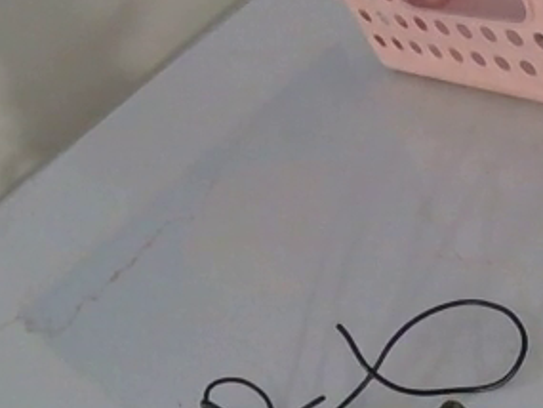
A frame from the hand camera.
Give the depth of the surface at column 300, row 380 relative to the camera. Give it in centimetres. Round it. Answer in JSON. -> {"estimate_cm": 28}
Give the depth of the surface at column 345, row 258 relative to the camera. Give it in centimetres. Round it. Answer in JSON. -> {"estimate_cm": 32}
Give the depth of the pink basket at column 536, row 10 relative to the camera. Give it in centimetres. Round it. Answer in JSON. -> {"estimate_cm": 26}
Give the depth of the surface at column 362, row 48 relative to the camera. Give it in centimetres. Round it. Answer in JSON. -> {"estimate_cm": 45}
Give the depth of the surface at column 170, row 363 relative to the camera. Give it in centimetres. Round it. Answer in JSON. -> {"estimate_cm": 33}
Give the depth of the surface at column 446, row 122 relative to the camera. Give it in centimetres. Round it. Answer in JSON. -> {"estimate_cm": 35}
